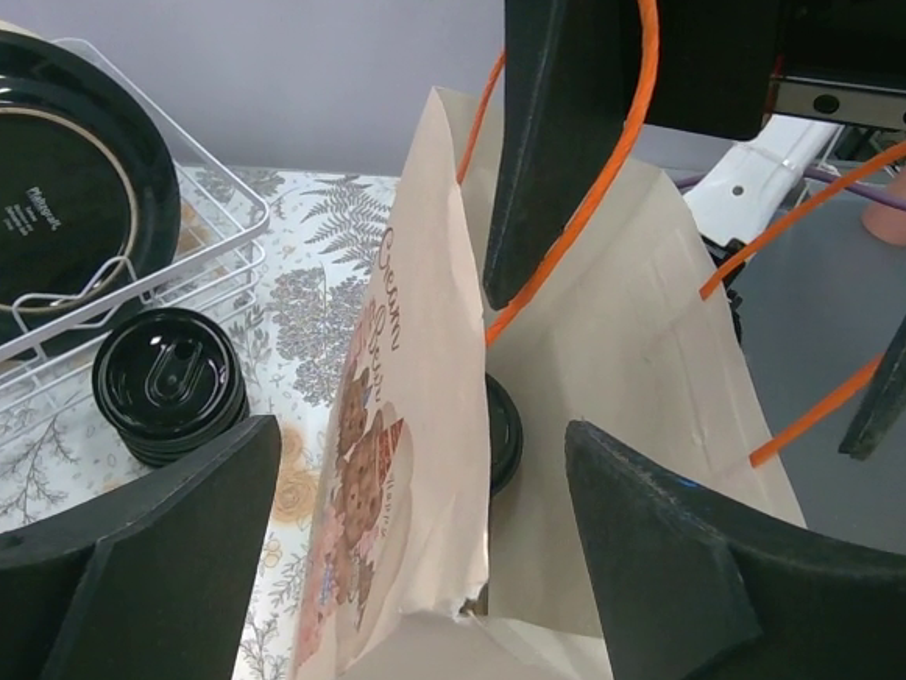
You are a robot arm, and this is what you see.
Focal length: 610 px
From the fingertips, how far forward (along the gripper axis) is the bag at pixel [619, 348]?

4.3 inches

Does the bag lie on the left-hand or right-hand side of the gripper?

Right

